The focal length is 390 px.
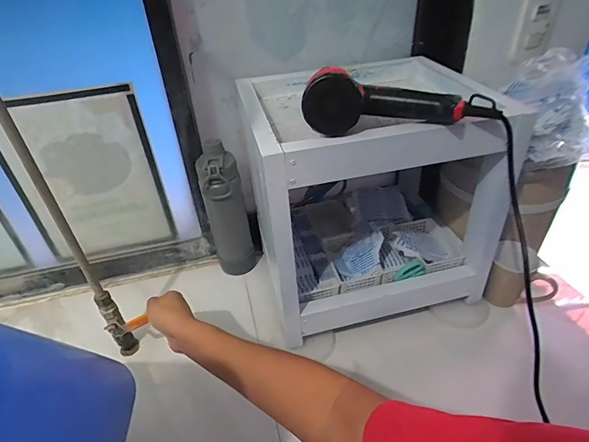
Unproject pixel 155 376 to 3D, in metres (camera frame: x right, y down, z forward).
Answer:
(-0.224, 0.250, 0.638)

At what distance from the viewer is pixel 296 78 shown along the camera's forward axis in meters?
0.686

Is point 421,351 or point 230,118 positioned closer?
point 421,351

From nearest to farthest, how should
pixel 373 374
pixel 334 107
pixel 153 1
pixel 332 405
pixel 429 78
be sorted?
pixel 332 405, pixel 334 107, pixel 153 1, pixel 373 374, pixel 429 78

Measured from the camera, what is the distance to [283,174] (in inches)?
18.26

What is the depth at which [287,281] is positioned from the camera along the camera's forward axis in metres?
0.574

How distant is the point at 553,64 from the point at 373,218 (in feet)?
1.331

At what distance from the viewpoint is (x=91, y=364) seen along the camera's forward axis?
41.1 cm

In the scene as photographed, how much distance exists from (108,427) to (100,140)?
450mm

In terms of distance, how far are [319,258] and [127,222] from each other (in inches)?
14.62

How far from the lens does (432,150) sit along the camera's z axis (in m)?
0.502

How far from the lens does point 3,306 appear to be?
0.759 meters

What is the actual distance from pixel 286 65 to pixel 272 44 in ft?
0.145

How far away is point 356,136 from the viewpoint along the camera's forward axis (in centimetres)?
46.8

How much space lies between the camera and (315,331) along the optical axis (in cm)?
64.0

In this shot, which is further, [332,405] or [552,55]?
[552,55]

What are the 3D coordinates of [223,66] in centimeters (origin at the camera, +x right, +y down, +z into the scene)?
(-12.2, -26.7, 68.0)

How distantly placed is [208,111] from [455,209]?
494 mm

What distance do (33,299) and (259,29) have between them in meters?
0.669

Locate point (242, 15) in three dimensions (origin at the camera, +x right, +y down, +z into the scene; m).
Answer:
(-0.085, -0.339, 0.647)

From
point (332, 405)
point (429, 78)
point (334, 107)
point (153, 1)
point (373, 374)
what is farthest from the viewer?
point (429, 78)

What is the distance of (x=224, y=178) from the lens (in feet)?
2.167

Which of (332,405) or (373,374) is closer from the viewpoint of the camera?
(332,405)
